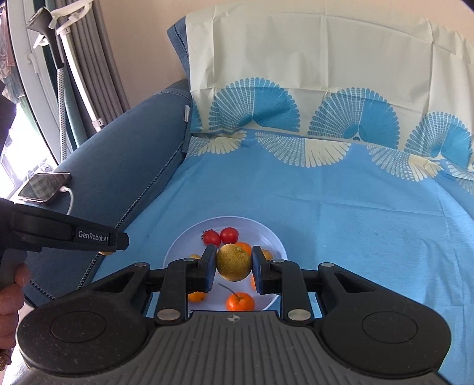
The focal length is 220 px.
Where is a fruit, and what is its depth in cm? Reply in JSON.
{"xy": [233, 261], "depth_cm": 12.2}
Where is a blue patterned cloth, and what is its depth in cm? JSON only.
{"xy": [387, 214], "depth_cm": 37.2}
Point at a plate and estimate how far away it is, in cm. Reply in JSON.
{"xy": [252, 233], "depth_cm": 38.2}
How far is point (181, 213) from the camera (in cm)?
44.6
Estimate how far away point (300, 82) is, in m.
0.499
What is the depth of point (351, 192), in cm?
43.0
